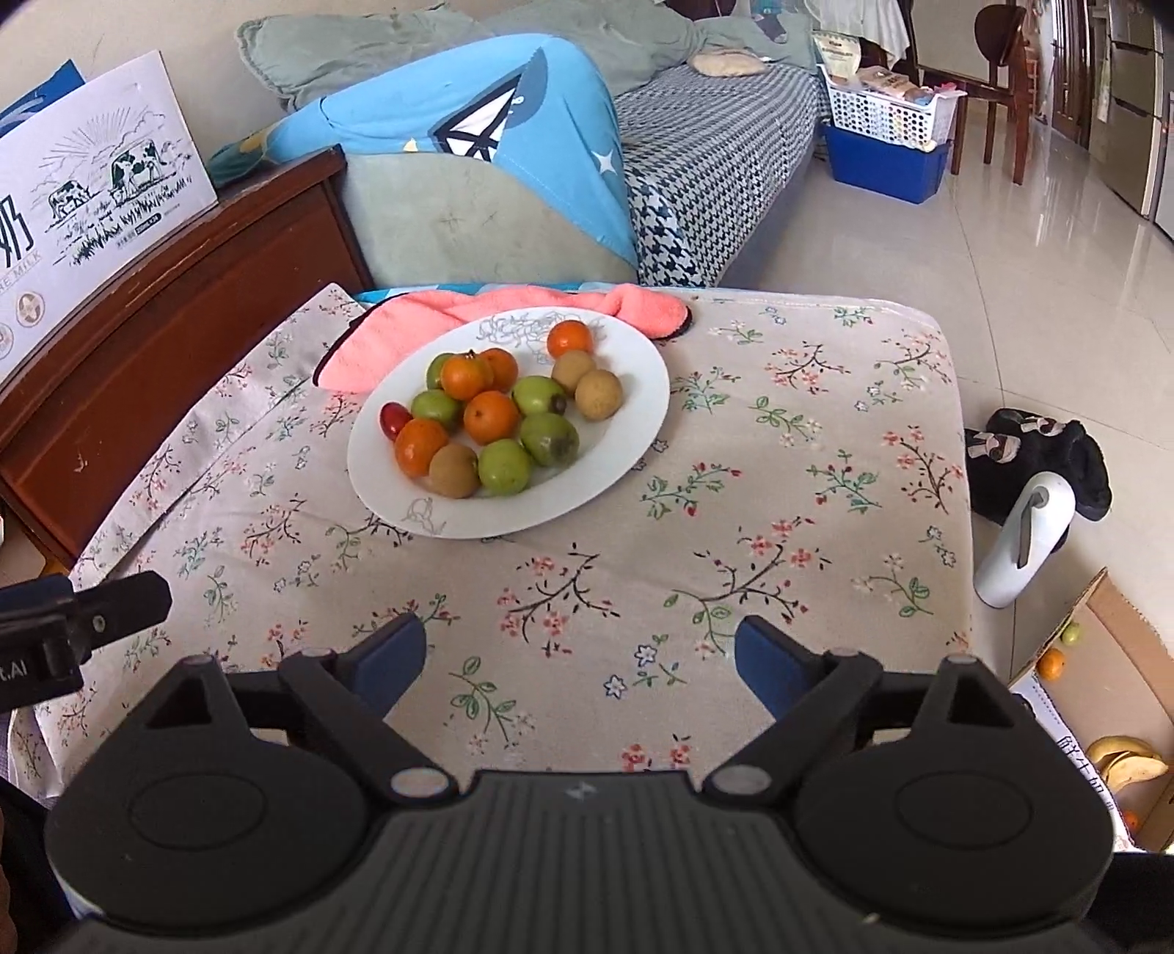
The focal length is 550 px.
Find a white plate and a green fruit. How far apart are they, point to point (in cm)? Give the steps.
White plate: pixel (613, 445), depth: about 29.4 cm
Green fruit: pixel (548, 435), depth: about 28.4 cm
Gap in the image plane: about 3.5 cm
Depth gap = 29.4 - 28.4 = 1.0 cm
Straight-line distance = sqrt(gap in the image plane^2 + depth gap^2) = sqrt(3.5^2 + 1.0^2) = 3.6 cm
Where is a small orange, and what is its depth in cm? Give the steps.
Pixel: (422, 435)
Edge pixels: (401, 470), (434, 420)
Apparent span = sqrt((434 - 401)^2 + (470 - 420)^2) = 60 px
Physical span: about 3.4 cm
Depth = focal length * physical span / apparent span = 550 * 3.4 / 60 = 31.2 cm
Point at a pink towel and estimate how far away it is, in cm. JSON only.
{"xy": [405, 323], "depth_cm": 41.9}
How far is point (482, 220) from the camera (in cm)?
47.2
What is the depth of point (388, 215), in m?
0.51
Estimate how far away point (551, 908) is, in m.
0.04
